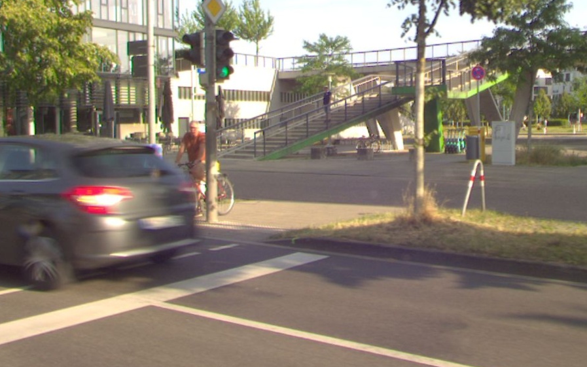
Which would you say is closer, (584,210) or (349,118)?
(584,210)

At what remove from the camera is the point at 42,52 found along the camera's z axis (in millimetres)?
14513

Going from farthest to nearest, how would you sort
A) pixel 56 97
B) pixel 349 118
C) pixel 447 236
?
pixel 349 118
pixel 56 97
pixel 447 236

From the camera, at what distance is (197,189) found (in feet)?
22.0

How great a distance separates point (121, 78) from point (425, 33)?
39.0 m

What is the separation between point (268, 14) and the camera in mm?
64679

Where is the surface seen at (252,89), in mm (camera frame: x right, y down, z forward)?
(-3471, -7865, 55881)

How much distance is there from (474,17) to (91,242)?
5.94 metres

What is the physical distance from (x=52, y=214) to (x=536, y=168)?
1784 cm

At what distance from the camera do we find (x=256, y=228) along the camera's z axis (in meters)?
10.5

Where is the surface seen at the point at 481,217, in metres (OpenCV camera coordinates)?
(3.26, 0.56, 10.91)

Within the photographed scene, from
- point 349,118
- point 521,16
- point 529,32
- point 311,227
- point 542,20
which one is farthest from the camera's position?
point 349,118

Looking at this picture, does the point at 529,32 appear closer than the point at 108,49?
No

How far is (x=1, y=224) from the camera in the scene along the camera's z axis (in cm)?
684

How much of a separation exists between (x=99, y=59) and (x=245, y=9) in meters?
52.3

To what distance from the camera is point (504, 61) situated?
23.1 meters

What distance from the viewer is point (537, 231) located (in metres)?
9.08

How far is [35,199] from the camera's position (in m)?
6.56

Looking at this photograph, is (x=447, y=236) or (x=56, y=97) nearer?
(x=447, y=236)

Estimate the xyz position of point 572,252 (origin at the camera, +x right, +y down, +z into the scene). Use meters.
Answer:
(3.14, 0.76, 7.04)

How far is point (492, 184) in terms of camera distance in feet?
55.6

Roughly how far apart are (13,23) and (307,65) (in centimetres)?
3640

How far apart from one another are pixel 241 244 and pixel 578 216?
265 inches
